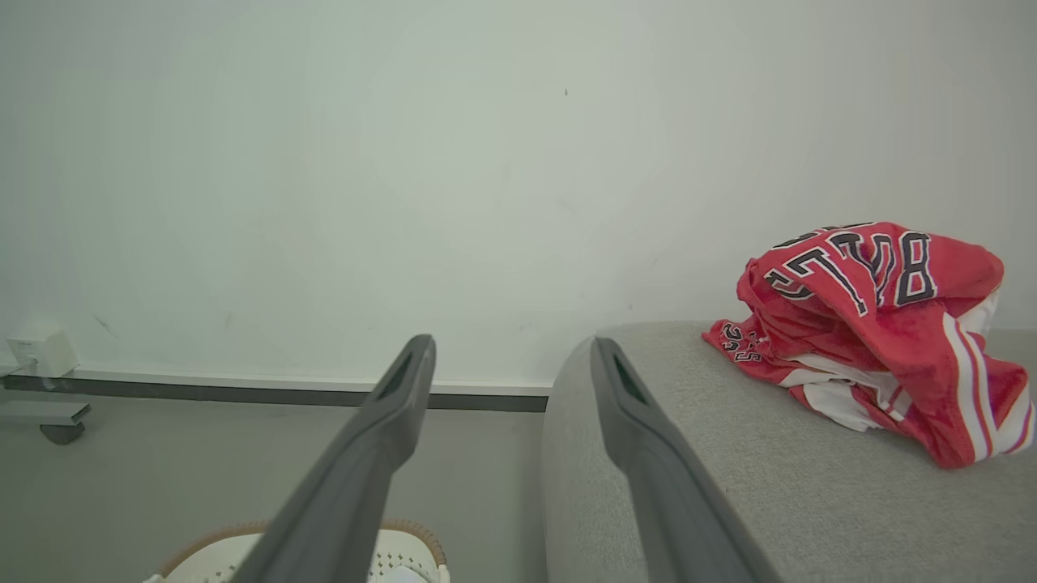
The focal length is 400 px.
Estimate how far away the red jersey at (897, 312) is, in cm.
29.8
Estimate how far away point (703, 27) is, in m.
0.53
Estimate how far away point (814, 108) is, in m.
0.57
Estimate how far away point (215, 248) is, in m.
0.69
